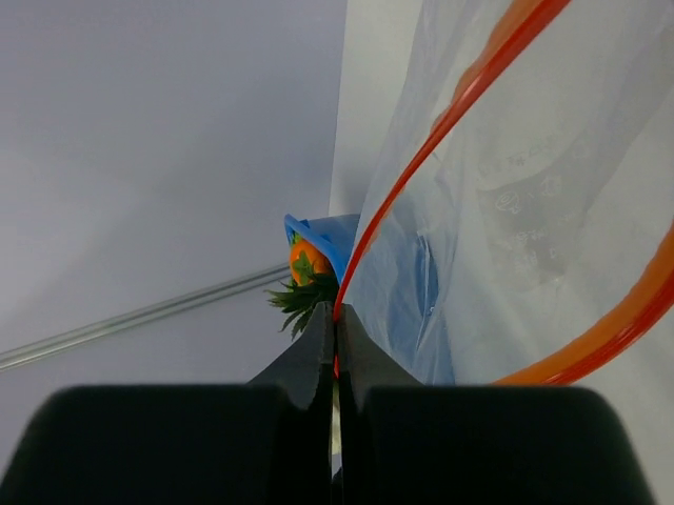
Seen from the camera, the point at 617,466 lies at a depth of 3.0 cm.
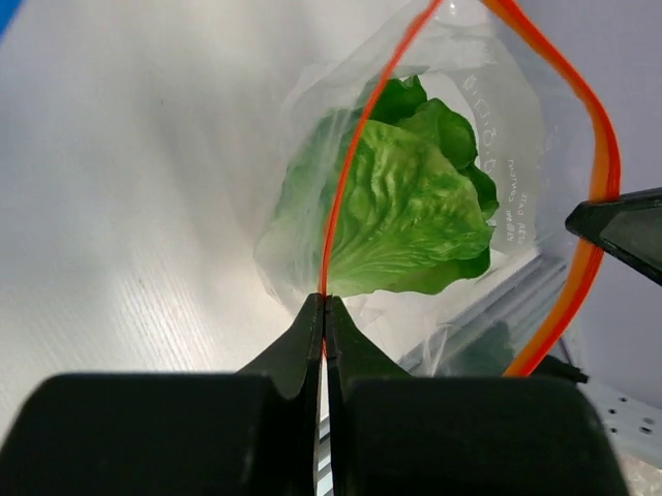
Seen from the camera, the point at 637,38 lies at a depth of 52.8 cm.
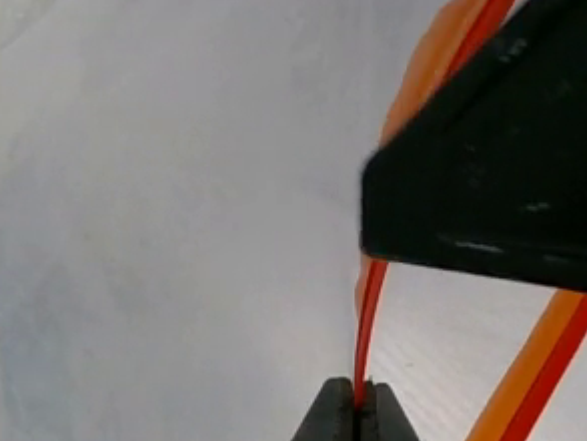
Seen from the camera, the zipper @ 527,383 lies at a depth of 34.1 cm.
